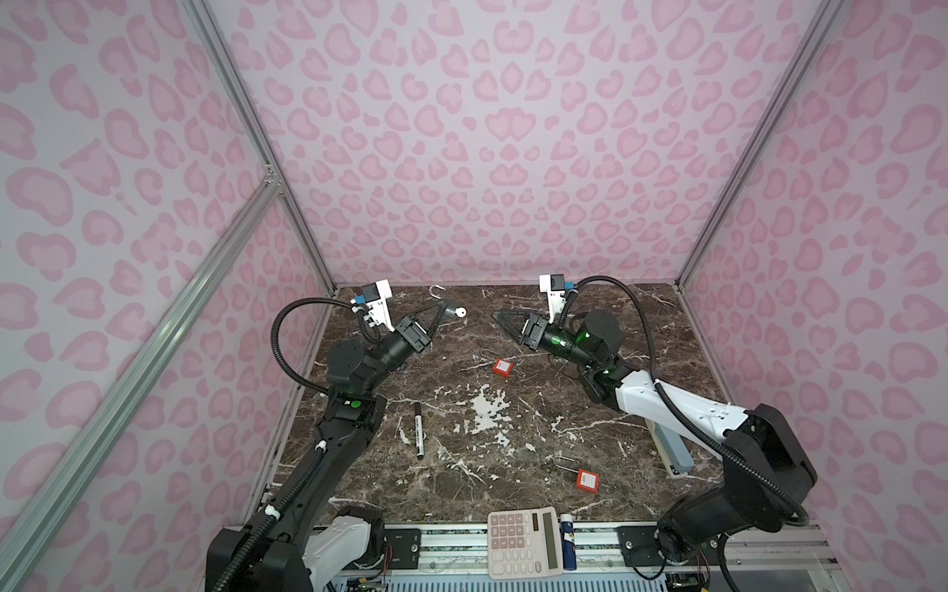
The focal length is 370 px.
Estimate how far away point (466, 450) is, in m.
0.880
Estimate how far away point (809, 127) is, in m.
0.785
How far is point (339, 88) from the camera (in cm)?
82.4
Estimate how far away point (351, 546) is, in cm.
59.5
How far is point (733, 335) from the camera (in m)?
1.035
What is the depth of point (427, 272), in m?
1.237
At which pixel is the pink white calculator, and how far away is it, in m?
(521, 544), 0.737 m
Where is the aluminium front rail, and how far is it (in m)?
(451, 550), 0.762 m
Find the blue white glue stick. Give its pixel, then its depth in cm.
(569, 549), 72.6 cm
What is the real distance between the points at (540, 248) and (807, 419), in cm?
77.7
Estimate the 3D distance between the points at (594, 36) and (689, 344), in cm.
81.6
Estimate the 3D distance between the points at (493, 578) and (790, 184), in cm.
105.9
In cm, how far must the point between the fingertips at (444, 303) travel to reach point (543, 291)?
18.4
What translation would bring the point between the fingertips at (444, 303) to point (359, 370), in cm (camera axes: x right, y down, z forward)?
-10.9, 10.3, -13.6
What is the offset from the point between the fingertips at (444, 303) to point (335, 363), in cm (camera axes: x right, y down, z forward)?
-14.2, 9.2, -14.0
